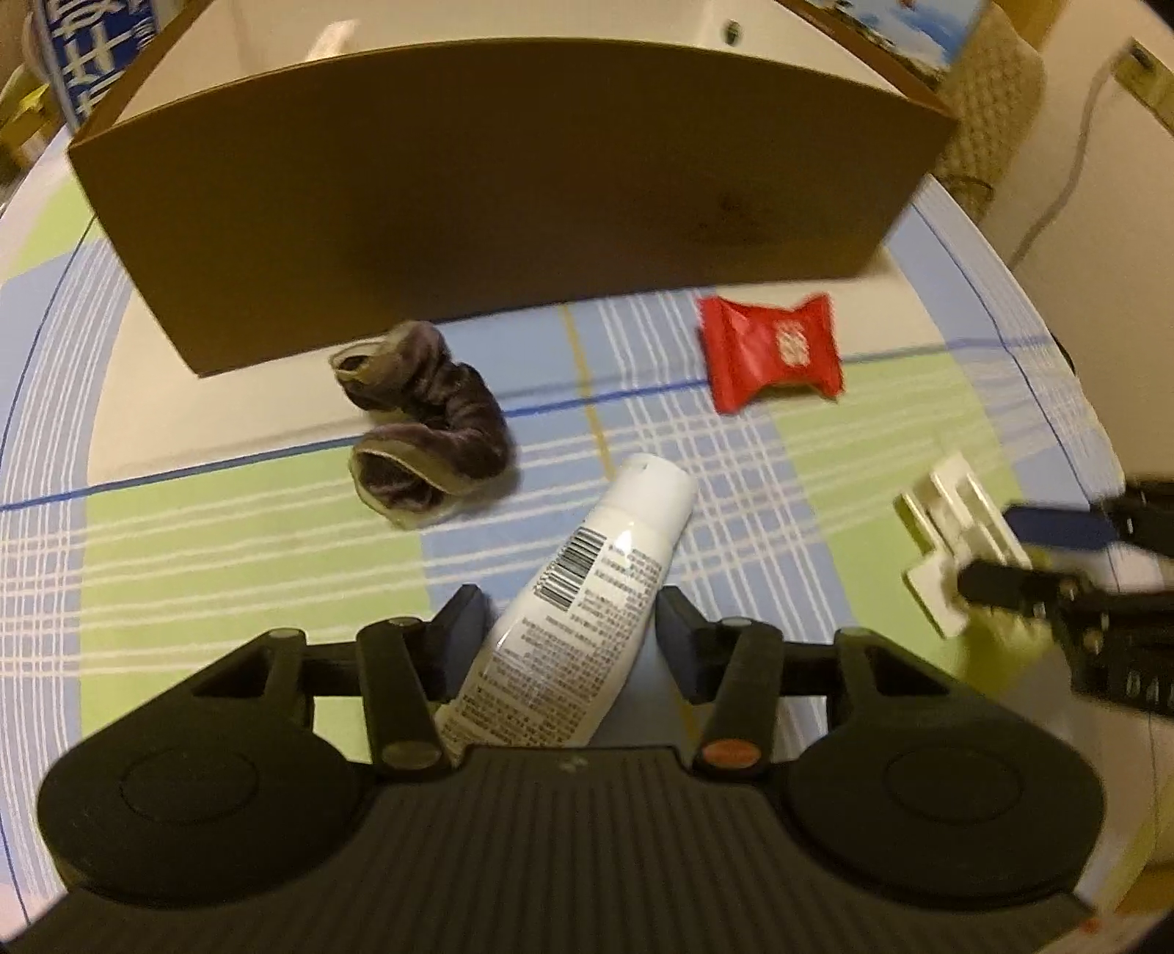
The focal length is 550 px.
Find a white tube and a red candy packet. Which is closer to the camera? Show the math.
White tube: pixel (552, 667), depth ≈ 13.5 cm
Red candy packet: pixel (756, 346), depth ≈ 20.8 cm
Depths: 13.5 < 20.8
Closer: white tube
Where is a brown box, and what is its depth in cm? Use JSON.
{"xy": [283, 207], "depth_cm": 13.6}
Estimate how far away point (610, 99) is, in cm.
13.8
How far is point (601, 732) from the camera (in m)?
0.155
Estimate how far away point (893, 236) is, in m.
0.298
